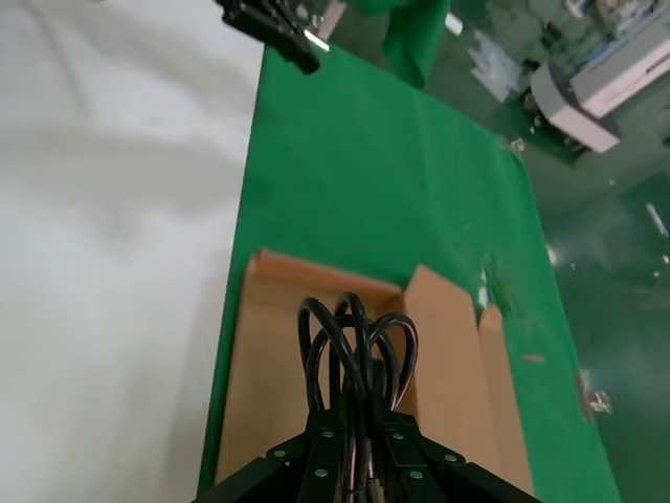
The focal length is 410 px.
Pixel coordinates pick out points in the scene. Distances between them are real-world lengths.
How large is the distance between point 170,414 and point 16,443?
10.2 centimetres

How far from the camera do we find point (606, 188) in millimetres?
3086

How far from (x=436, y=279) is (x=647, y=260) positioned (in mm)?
3178

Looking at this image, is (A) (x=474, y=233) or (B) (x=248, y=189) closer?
(B) (x=248, y=189)

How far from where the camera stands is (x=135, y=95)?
1.529 feet

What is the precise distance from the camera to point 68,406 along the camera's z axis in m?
0.305

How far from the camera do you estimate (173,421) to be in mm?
339

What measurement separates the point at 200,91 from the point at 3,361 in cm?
37.1

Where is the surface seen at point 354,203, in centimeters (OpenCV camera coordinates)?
(2.4, -7.0, 57.5)

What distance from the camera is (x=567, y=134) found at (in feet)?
8.920

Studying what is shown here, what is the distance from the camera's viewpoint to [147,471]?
0.314 m

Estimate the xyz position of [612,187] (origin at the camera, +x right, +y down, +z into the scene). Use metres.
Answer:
(2.128, -0.519, 3.133)

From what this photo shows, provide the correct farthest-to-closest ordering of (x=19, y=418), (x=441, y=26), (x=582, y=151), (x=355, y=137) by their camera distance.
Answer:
1. (x=582, y=151)
2. (x=441, y=26)
3. (x=355, y=137)
4. (x=19, y=418)

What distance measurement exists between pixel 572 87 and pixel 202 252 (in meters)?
3.073

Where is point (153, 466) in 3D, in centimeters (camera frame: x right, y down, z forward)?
(-14.4, 16.6, 31.7)

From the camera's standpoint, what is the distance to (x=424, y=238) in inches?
24.30

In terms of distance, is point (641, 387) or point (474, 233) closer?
point (474, 233)

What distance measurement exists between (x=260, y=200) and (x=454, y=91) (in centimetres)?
229.5

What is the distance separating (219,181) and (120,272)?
15.8 cm

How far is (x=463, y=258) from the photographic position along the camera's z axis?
2.105 ft

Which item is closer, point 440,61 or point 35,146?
point 35,146

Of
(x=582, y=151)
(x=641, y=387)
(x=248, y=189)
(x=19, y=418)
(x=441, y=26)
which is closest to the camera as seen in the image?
(x=19, y=418)

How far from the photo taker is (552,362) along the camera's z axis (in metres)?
0.637
